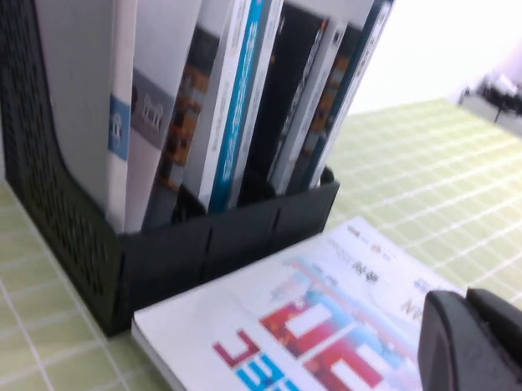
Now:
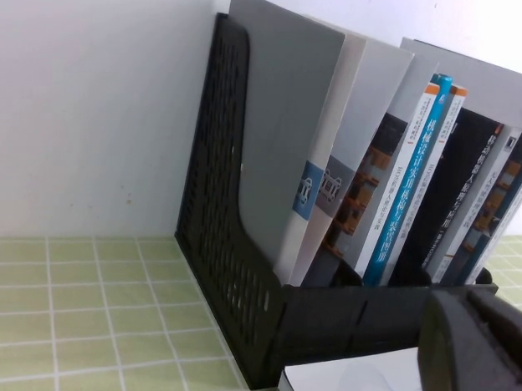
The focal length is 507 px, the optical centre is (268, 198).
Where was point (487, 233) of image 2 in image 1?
[323, 134]
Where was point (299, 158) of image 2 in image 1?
[102, 90]
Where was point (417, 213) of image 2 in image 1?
[256, 123]
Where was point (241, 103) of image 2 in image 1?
[31, 23]
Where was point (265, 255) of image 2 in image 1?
[95, 200]
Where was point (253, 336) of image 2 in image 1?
[100, 284]
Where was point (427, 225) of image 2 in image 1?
[269, 134]
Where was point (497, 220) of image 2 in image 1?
[331, 120]
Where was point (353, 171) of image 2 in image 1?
[173, 97]
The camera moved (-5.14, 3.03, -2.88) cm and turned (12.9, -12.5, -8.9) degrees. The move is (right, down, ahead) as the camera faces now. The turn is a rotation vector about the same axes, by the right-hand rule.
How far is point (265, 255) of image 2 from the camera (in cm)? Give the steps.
Match in image 1: (95, 200)
Lens distortion: small
With the camera's turn undone = (95, 200) rotated by (-12.9, 12.5, 8.9) degrees = (202, 295)
Parallax in x = 202 − 265 = -63 px
Pixels from centre = 202 − 268 = -66 px
Depth = (focal length × move right − pixels from centre × move ahead) / parallax = (507 × (-5.14) − (-66) × (-2.88)) / (-63) = (-2605.98 − 190.08) / (-63) = -2796.06 / (-63) = 44.4 cm
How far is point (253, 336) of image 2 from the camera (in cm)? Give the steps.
Match in image 1: (100, 284)
Lens distortion: small
With the camera's turn undone = (100, 284) rotated by (-12.9, 12.5, 8.9) degrees = (190, 381)
Parallax in x = 190 − 253 = -63 px
Pixels from centre = 190 − 268 = -78 px
Depth = (focal length × move right − pixels from centre × move ahead) / parallax = (507 × (-5.14) − (-78) × (-2.88)) / (-63) = (-2605.98 − 224.64) / (-63) = -2830.62 / (-63) = 44.9 cm
